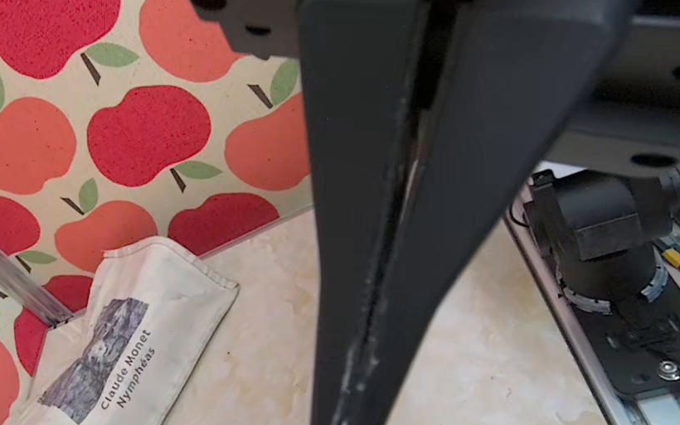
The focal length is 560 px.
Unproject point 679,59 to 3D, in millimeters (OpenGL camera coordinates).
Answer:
(55, 24, -123)

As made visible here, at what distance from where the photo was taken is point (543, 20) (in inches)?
3.70

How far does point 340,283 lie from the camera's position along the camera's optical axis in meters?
0.10

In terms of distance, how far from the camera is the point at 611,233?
452 millimetres

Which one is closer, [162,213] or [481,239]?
[481,239]

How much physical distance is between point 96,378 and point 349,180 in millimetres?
636

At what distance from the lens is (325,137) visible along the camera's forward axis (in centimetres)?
10.0

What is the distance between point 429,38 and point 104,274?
0.82 m

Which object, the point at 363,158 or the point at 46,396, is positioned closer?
the point at 363,158

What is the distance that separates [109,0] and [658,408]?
63.6 centimetres

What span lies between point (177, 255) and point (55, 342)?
1.122 feet

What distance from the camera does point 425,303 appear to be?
101 millimetres

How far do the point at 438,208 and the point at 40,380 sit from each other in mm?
917

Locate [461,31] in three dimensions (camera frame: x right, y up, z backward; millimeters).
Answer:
(16, 25, -96)

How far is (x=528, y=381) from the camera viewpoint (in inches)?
21.08

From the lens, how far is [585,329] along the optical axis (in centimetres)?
53.6

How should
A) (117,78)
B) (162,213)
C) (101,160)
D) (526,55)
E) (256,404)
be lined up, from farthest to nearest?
(162,213) > (101,160) > (117,78) > (256,404) > (526,55)

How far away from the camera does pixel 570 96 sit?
0.10 meters

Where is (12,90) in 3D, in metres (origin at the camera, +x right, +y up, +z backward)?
(-0.441, 0.162, -0.680)

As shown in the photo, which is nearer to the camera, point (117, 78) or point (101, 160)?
point (117, 78)

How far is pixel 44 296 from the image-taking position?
35.70 inches

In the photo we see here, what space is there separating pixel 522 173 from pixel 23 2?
2.301 feet

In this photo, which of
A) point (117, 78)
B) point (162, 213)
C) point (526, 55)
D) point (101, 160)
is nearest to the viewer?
point (526, 55)
